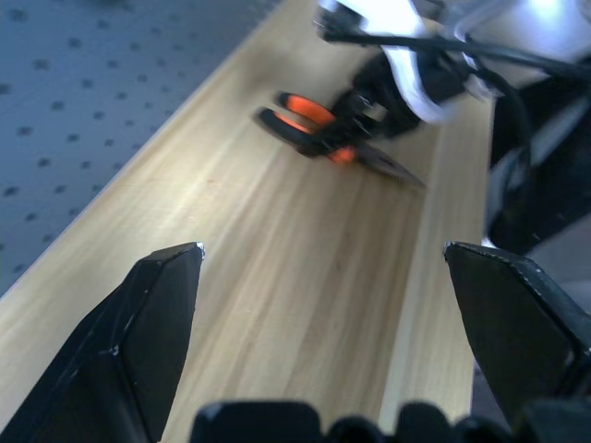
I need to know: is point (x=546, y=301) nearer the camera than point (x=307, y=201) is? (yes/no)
Yes.

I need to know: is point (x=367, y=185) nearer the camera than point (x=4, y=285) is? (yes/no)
No.

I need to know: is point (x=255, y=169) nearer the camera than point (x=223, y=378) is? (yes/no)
No.

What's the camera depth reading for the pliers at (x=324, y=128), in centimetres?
29.2cm.

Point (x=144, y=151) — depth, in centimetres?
28.8cm.

